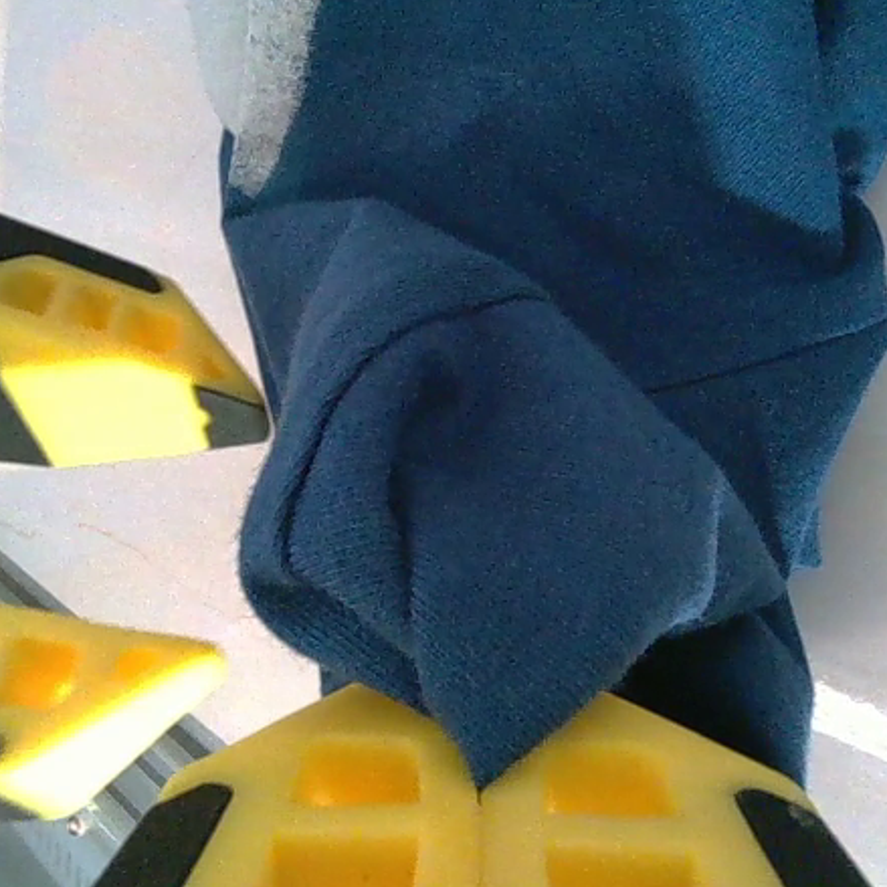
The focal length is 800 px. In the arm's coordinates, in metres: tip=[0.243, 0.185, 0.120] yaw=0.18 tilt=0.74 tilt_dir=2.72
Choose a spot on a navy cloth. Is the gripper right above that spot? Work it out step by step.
Navy cloth: at (558, 251)
Where the gripper would land: (768, 536)
Offset right in the picture ≈ -0.024 m
Offset up in the picture ≈ 0.060 m
Picture right, in the arm's axes = (cos(yaw), sin(yaw)) = (cos(0.18), sin(0.18)) = (0.984, 0.179)
Picture up, in the arm's axes = (-sin(yaw), cos(yaw)) = (-0.179, 0.984)
Move = offset right × picture right + offset up × picture up = -0.024 × (0.984, 0.179) + 0.060 × (-0.179, 0.984) = (-0.034, 0.055) m
Goal = tip + move = (0.243, 0.185) + (-0.034, 0.055) = (0.209, 0.240) m
Length of the move = √((-0.034)² + 0.055²) = 0.065 m
Lined up (within 0.02 m)? 0.065 ≥ 0.02, so no
